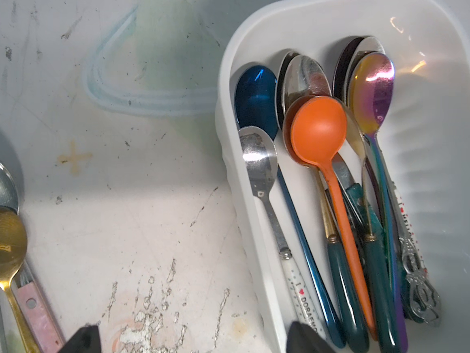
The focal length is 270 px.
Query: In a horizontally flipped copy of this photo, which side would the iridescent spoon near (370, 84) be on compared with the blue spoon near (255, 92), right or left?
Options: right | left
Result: left
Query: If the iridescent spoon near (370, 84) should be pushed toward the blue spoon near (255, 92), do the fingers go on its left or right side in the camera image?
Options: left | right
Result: right
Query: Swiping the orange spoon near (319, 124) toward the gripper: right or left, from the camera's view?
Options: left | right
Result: left
